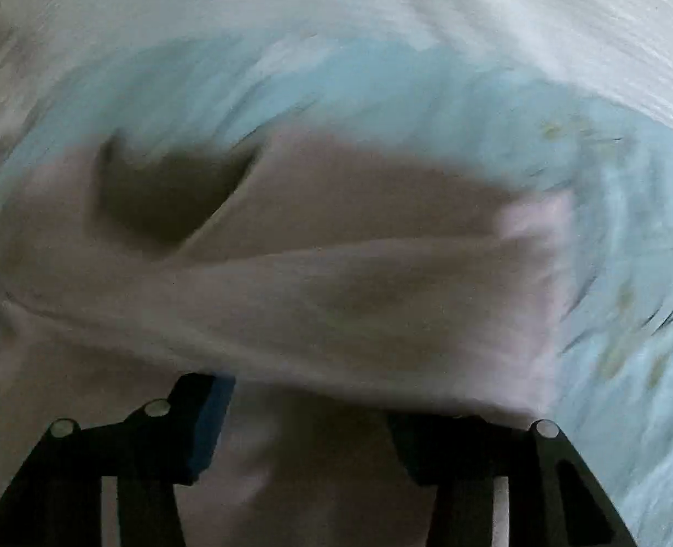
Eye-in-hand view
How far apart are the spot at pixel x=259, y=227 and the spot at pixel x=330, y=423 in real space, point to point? ~4.0 in
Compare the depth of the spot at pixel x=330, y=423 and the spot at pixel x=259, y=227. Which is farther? the spot at pixel x=259, y=227
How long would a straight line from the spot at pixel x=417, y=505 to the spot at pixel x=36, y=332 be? ~9.3 in
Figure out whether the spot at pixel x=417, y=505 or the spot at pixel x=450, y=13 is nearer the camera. the spot at pixel x=417, y=505
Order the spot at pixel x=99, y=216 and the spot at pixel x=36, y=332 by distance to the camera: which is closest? the spot at pixel x=36, y=332
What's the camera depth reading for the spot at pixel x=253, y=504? ~4.5 in
